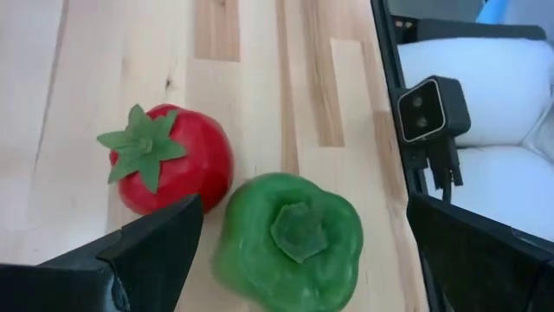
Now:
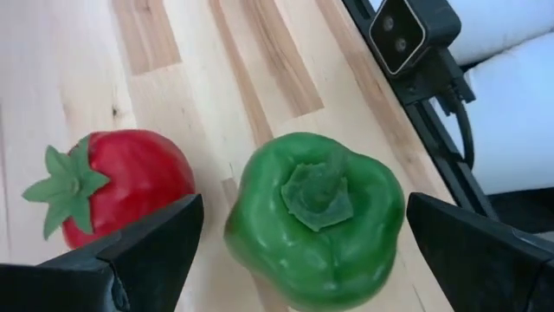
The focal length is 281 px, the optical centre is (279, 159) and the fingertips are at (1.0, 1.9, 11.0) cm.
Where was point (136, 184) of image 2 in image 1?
[200, 162]
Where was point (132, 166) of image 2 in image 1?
[200, 147]
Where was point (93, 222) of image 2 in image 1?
[159, 183]
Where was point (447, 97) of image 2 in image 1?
[440, 175]
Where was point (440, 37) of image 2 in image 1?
[453, 130]
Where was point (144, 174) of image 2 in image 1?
[206, 156]
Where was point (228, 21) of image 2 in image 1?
[289, 45]
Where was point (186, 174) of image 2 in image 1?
[231, 165]
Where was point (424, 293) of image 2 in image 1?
out of view
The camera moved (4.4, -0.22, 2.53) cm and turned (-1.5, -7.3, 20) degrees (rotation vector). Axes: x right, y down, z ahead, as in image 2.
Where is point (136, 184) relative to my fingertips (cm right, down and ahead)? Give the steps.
Match in image 1: (200, 162)
Lens distortion: small
With the camera's turn undone = (200, 162) rotated by (1.5, 7.3, -20) degrees = (241, 175)
Shift in x = 241 - 136 = 105 px
Pixels from centre = 241 - 279 = -38 px
Depth = (focal length * move right - pixels from centre * move ahead) / shift = (281 * 4.4 - (-38) * 2.53) / 105 = (1236.4 - (-96.14)) / 105 = 1332.54 / 105 = 12.7 cm
Right of the camera = (x - centre x) * depth / focal length = (136 - 279) * 12.7 / 281 = -6.5 cm
Down from the camera = (y - centre y) * depth / focal length = (184 - 159) * 12.7 / 281 = 1.1 cm
From the fingertips = (right, down, depth) - fingertips = (-6.5, 1.1, 12.7) - (1.0, 1.9, 11.0) = (-7.5, -0.8, 1.7) cm
Between the fingers? no
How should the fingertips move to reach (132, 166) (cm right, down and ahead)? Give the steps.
Match in image 1: (200, 147)
Lens distortion: small
With the camera's turn undone = (200, 147) rotated by (1.5, 7.3, -20) degrees = (236, 161)
Shift in x = 236 - 132 = 104 px
Pixels from centre = 236 - 279 = -43 px
Depth = (focal length * move right - pixels from centre * move ahead) / shift = (281 * 4.4 - (-43) * 2.53) / 104 = (1236.4 - (-108.79)) / 104 = 1345.19 / 104 = 12.9 cm
Right of the camera = (x - centre x) * depth / focal length = (132 - 279) * 12.9 / 281 = -6.7 cm
Down from the camera = (y - centre y) * depth / focal length = (166 - 159) * 12.9 / 281 = 0.3 cm
From the fingertips = (right, down, depth) - fingertips = (-6.7, 0.3, 12.9) - (1.0, 1.9, 11.0) = (-7.7, -1.6, 1.9) cm
Between the fingers? no
